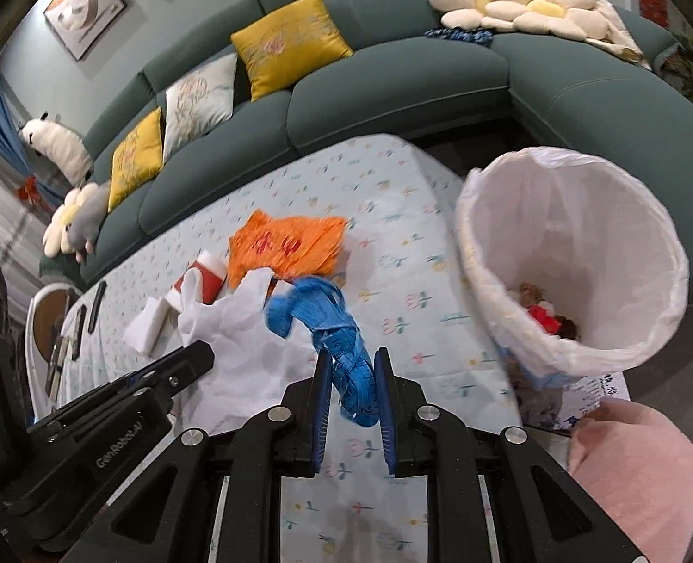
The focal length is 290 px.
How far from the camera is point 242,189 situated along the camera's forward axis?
47.1 cm

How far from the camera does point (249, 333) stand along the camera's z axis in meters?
0.16

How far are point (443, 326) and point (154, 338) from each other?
0.39 meters

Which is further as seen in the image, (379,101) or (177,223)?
(177,223)

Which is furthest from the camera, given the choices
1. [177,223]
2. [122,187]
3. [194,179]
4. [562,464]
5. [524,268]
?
[122,187]

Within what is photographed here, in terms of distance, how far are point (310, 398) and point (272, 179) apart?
0.43 meters

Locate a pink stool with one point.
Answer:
(638, 482)

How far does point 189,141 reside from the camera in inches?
37.01

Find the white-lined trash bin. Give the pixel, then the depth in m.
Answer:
(570, 255), 0.317 m

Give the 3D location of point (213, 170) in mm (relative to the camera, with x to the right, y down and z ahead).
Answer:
(-424, -354, 800)

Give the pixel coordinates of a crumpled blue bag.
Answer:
(324,320)

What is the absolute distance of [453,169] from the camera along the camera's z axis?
35.76 inches

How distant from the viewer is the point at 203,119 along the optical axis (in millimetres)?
886

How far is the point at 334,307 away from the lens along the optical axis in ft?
0.44

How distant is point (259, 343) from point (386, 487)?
146mm

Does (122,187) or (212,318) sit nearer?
(212,318)

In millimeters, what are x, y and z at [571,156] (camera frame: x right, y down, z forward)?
(252, -144, 226)

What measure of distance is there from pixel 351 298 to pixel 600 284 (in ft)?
1.17

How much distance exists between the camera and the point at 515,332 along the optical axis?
17.8cm

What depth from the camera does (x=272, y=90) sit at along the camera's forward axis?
2.991ft
